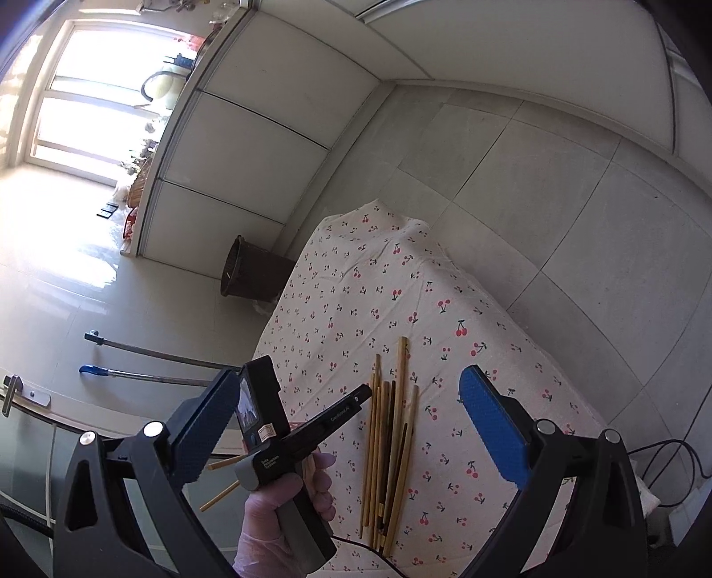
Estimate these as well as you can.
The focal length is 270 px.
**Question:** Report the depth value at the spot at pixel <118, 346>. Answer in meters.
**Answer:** 0.594 meters

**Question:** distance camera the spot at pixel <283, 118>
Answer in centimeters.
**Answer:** 91.7 centimeters

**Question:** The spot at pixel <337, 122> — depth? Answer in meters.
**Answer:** 1.003 meters

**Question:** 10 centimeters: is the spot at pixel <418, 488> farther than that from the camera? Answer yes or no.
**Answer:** Yes

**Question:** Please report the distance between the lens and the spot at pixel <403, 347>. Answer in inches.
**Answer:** 12.3 inches

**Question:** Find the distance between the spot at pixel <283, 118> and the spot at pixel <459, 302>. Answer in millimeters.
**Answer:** 1035 millimeters

